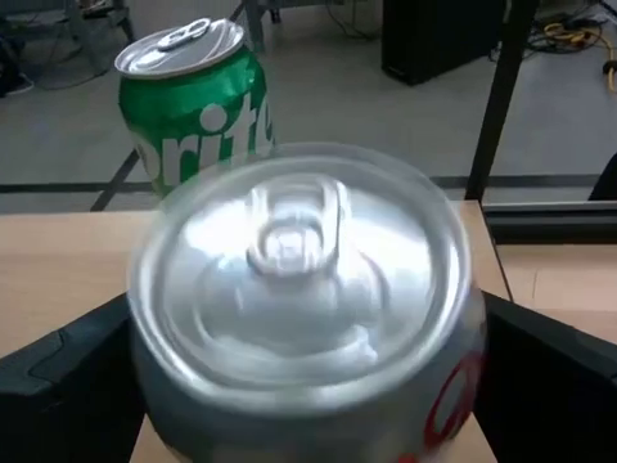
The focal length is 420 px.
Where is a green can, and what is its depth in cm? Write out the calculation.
Location: (201, 104)
Endpoints: (127, 128), (261, 68)
Apparent size = √((261 - 127)² + (128 - 68)²) = 147 px
Actual size ≈ 6.2 cm
Distance = focal length · actual size / apparent size = 420 · 6.2 / 147 = 17.7 cm
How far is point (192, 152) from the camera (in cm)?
17.4
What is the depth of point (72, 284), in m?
0.257
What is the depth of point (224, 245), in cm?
8.1
